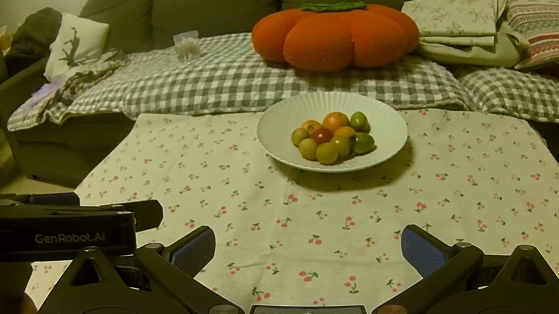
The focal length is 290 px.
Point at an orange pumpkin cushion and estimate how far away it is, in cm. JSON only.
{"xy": [315, 37], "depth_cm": 47.2}
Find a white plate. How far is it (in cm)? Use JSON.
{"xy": [285, 116], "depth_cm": 44.4}
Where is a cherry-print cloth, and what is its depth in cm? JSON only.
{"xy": [303, 239], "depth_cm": 28.8}
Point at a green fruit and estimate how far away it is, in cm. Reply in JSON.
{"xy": [300, 133], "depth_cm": 38.6}
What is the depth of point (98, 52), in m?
0.975
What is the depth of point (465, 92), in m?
0.491
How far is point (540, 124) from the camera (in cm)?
44.4
